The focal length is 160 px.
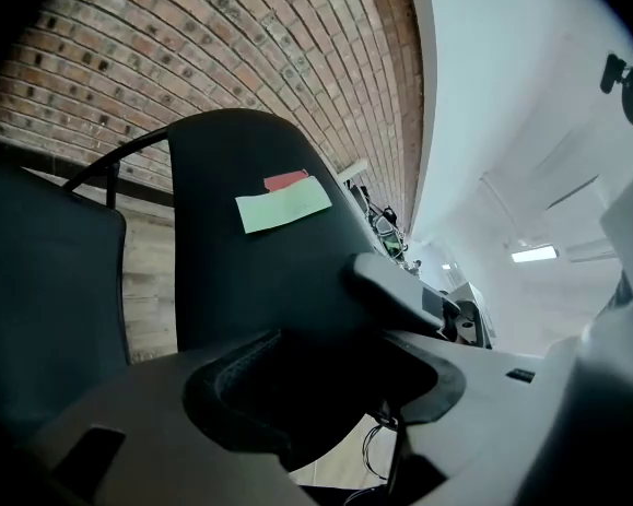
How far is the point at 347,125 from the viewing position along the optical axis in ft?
2.29

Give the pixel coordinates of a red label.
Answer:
(284, 179)

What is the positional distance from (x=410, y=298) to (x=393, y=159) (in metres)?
1.30

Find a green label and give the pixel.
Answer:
(284, 206)

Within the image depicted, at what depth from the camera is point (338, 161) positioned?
91.2 centimetres

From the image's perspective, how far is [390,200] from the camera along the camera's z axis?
1.67m

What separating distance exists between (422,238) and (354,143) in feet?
12.34

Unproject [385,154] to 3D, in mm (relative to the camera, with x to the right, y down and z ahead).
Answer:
(473, -683, 990)

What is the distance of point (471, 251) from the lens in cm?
274.3

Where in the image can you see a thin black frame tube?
(113,160)

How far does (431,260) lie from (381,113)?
374.0 centimetres

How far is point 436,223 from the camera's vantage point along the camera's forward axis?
315.8 cm

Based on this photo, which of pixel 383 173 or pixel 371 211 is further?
pixel 383 173

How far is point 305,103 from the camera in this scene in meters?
0.53

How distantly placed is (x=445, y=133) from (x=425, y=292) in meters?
1.26

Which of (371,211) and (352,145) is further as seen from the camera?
(371,211)

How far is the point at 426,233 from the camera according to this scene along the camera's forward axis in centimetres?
345.5

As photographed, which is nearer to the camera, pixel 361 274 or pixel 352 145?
pixel 361 274

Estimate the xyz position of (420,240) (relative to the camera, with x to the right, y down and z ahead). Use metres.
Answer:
(2.594, -0.294, 3.715)

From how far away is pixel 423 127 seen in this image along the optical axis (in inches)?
30.55
